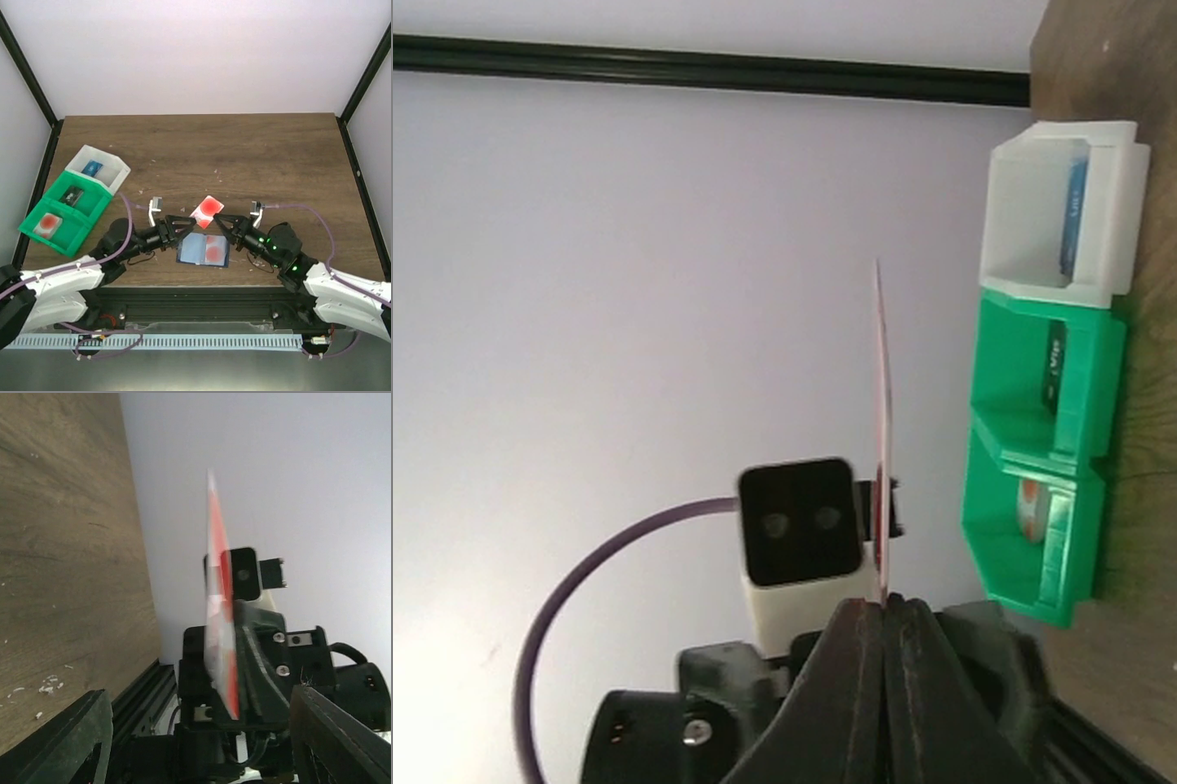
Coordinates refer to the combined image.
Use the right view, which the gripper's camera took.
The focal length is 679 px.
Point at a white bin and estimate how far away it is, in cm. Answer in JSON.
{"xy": [1059, 215], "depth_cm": 60.6}
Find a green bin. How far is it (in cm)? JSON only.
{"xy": [1042, 459], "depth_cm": 49.8}
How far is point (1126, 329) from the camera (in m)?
0.481
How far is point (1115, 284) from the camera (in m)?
0.461
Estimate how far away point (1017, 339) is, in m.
0.630
